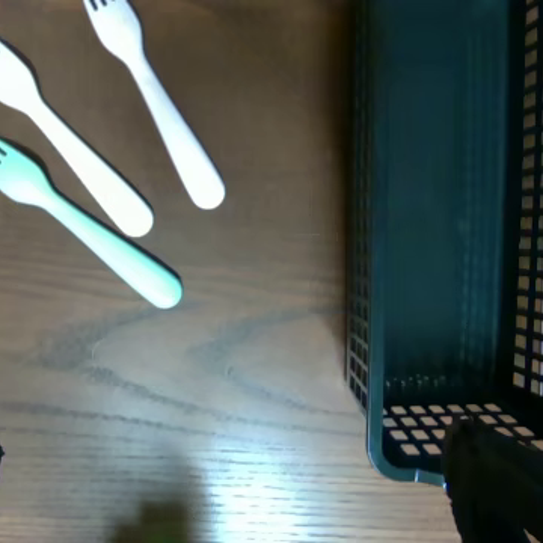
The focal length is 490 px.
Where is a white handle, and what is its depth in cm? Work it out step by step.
Location: (122, 202)
Edges: (38, 105), (147, 232)
Span in the image = sqrt((147 - 38)^2 + (232 - 105)^2) = 167 px
Actual span ≈ 10.3 cm
Distance = focal length * actual span / span in the image = 490 * 10.3 / 167 = 30.2 cm
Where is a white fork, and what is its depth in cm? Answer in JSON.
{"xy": [2, 70], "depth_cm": 29.6}
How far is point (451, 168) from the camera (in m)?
0.312
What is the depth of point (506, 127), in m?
0.309
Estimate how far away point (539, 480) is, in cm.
6.8
